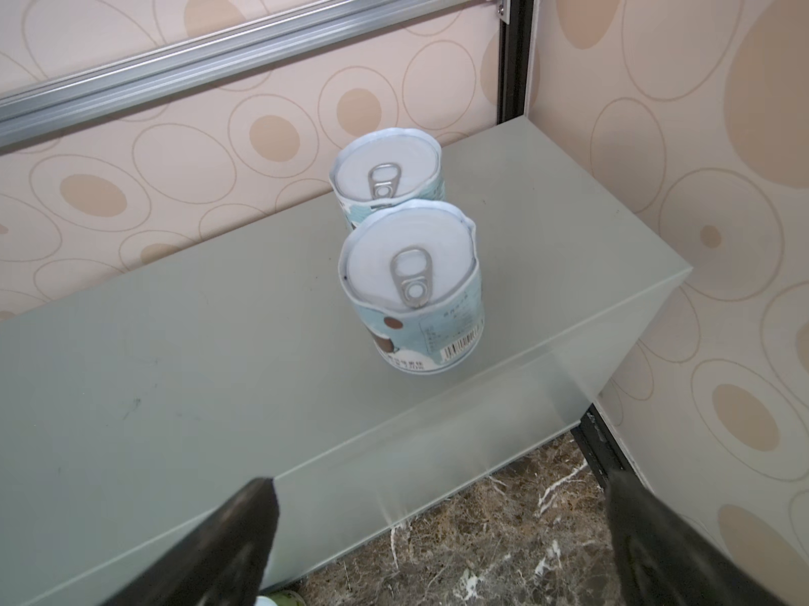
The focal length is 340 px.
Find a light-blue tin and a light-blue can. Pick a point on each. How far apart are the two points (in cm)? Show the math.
Light-blue tin: pixel (429, 337), depth ≈ 17.4 cm
Light-blue can: pixel (408, 255), depth ≈ 17.4 cm
Offset across the image ≈ 4.1 cm
Depth offset = 17.4 − 17.4 = 0.0 cm
Total distance = √(offset across the image² + depth offset²) = √(4.1² + 0.0²) = 4.1 cm
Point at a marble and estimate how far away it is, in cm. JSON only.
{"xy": [513, 544], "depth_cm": 44.1}
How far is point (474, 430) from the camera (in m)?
0.286
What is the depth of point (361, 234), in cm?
18.6
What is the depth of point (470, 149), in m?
0.319
